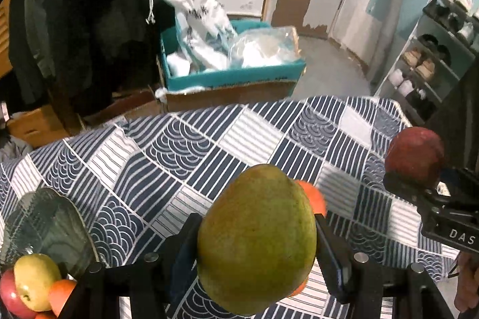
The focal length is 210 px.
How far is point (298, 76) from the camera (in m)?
0.510
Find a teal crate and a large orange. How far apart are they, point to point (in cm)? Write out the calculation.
Teal crate: pixel (288, 71), depth ≈ 47.9 cm
Large orange: pixel (316, 199), depth ≈ 21.7 cm
Gap across the image ≈ 26.9 cm
Depth gap = 47.9 - 21.7 = 26.2 cm
Distance = √(gap across the image² + depth gap²) = √(26.9² + 26.2²) = 37.6 cm
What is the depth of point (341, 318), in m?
0.175
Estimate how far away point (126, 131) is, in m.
0.242
